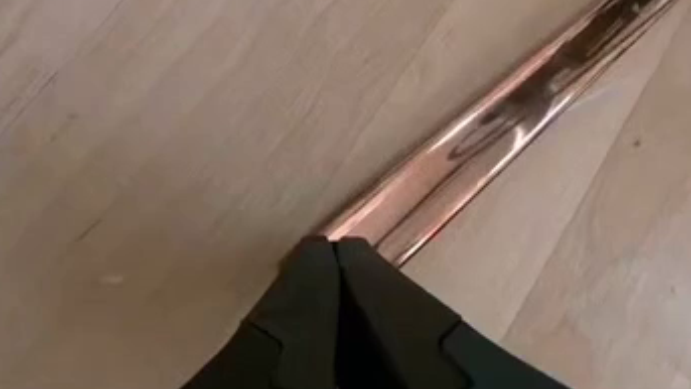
How far does pixel 490,105 lie from the point of view of this shot?
[A] 0.066 m
[B] 0.124 m
[C] 0.035 m
[D] 0.231 m
[B]
Check: pixel 117,43 nearer than 0.2 m to camera?
[A] Yes
[B] No
[A]
Quick one: depth of pixel 293,363?
[A] 0.133 m
[B] 0.065 m
[B]
What's the z-distance of pixel 405,220 from the camera?
[A] 0.220 m
[B] 0.119 m
[C] 0.035 m
[D] 0.064 m
[B]
Tell me how far into the scene pixel 458,258 sits, measured from the camera.
[A] 0.060 m
[B] 0.244 m
[C] 0.122 m
[C]
